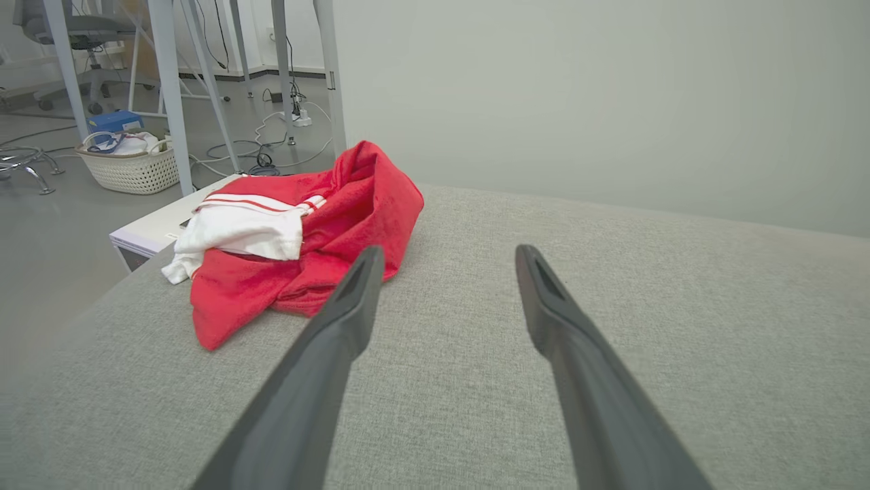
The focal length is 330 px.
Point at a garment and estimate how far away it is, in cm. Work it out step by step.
Pixel: (305, 237)
Edges: (191, 287), (412, 181)
Size in the image = √((412 - 191)² + (287 - 181)²) = 245 px
Real size ≈ 19.1 cm
Depth = focal length × real size / size in the image = 330 × 19.1 / 245 = 25.7 cm
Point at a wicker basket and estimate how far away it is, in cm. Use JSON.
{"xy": [132, 166], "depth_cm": 104.8}
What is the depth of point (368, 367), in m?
0.222
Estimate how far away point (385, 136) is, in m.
0.688
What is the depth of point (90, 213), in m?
1.028
